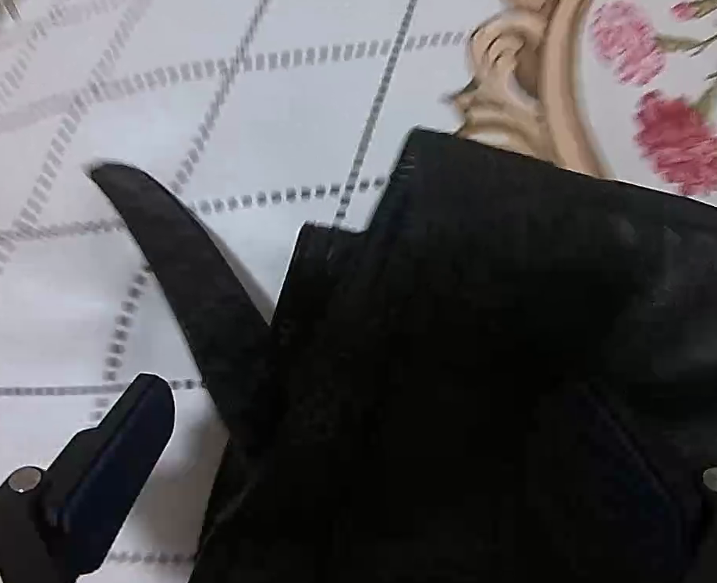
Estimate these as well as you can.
the spot at pixel (227, 15) distance from viewpoint	17 cm
the spot at pixel (83, 513) or the spot at pixel (86, 187) nearer camera	the spot at pixel (83, 513)
distance the spot at pixel (176, 151) to the spot at pixel (229, 83)	3 cm
Euclidean the spot at pixel (83, 513)–the spot at pixel (86, 187)	13 cm
the spot at pixel (345, 21) observed depth	16 cm
camera range to the spot at pixel (65, 389)	16 cm
